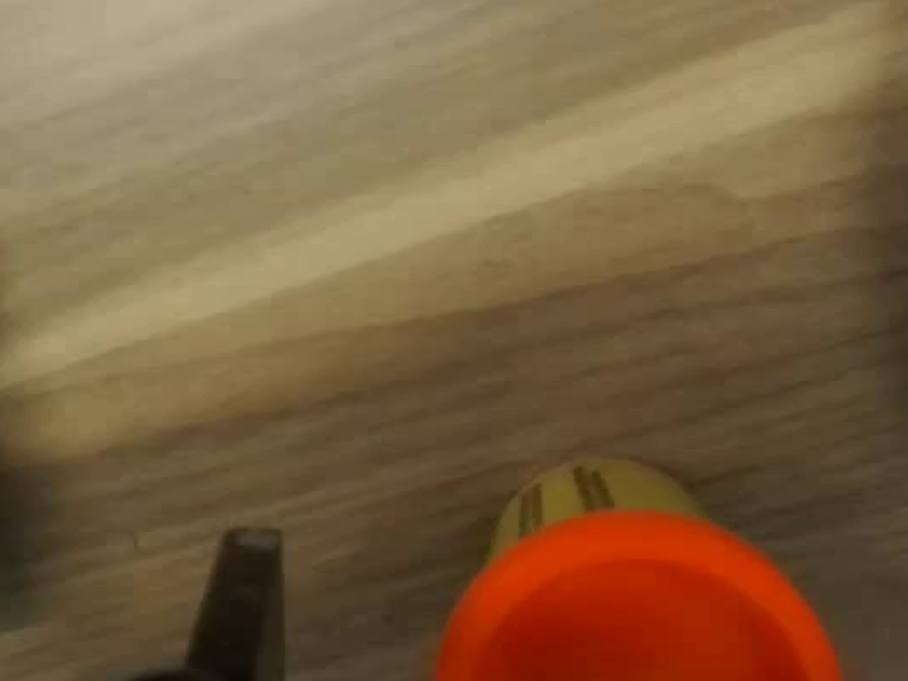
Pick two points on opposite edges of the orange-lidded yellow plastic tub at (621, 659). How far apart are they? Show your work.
Real size ≈ 4.8 cm
Opposite edges: (434, 671), (833, 647)
Size in pixels = √((833 − 434)² + (671 − 647)²) = 400 px
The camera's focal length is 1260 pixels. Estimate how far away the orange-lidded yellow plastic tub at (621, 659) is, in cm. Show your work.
Depth = focal length × real size / size in pixels = 1260 × 4.8 / 400 = 15.1 cm
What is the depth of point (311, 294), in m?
0.20
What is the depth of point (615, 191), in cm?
19.3
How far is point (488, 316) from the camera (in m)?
0.20
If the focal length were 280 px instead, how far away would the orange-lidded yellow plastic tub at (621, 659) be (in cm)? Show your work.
Depth = focal length × real size / size in pixels = 280 × 4.8 / 400 = 3.4 cm
